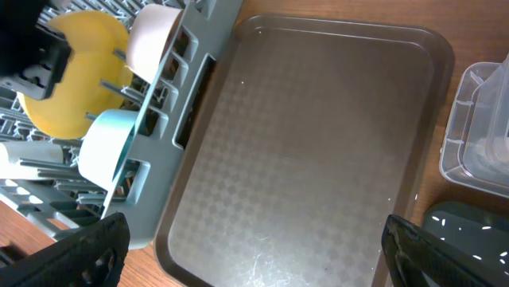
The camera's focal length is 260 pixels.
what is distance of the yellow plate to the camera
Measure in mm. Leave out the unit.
349
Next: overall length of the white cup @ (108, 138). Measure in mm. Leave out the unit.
98
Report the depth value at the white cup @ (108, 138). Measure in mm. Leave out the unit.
310
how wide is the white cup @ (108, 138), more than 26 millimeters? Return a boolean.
True
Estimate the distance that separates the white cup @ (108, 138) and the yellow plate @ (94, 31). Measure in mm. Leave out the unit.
157
